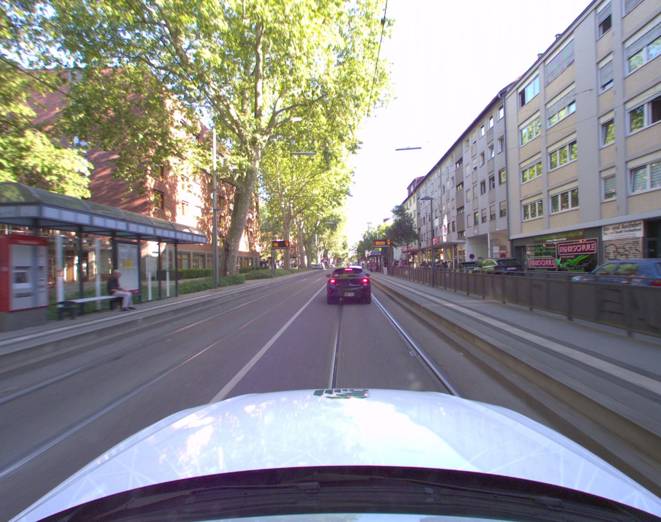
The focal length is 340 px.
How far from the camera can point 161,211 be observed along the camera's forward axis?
1395 inches

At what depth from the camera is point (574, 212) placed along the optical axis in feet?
64.0

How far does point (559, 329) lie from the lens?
19.1 feet

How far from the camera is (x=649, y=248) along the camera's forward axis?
49.2 feet

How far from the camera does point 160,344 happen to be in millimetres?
6849

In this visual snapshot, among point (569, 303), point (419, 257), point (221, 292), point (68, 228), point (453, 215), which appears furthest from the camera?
point (419, 257)

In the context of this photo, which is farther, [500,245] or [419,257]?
[419,257]

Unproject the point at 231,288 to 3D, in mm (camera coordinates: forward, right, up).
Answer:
(18514, -5394, -1479)

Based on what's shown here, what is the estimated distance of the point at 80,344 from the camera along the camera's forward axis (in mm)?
6268

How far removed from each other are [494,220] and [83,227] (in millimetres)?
30080

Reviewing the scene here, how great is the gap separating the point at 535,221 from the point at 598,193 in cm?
618

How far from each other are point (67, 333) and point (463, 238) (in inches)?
1501

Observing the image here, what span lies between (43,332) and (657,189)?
70.3ft

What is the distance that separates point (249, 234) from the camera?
6755 centimetres

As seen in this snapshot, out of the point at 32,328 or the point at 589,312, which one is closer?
the point at 589,312

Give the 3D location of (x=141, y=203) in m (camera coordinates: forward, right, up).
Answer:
(32.76, -18.13, 5.44)

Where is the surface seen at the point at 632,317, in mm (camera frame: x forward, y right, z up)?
(5219, 4773, -879)

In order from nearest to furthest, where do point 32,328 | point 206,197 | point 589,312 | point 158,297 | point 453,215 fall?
point 589,312, point 32,328, point 158,297, point 453,215, point 206,197

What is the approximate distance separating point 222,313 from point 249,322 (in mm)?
2371

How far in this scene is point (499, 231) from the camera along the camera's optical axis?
99.8 feet

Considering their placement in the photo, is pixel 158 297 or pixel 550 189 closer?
pixel 158 297

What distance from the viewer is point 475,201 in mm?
34451

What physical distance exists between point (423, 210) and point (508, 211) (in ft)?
105
